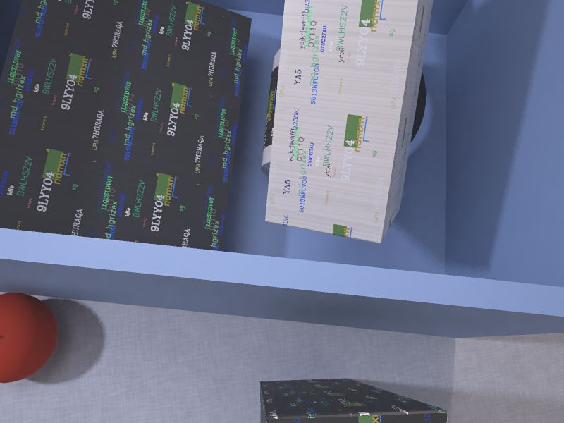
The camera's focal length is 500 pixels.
Q: Need to know the nearer one: the surface at column 180, row 103 or the surface at column 266, row 89.
1) the surface at column 266, row 89
2) the surface at column 180, row 103
A: 2
Q: Quick one: depth of the surface at column 449, row 103?
1) 0.263 meters
2) 0.150 meters
3) 0.460 meters
A: 3
Q: The surface at column 163, row 270 closer than the surface at column 0, row 43?
1) No
2) Yes
A: 2
Q: How far from the camera would you say the surface at column 227, row 63 is?
1) 0.398 meters
2) 0.192 meters
3) 0.093 meters
4) 0.045 meters
A: 1
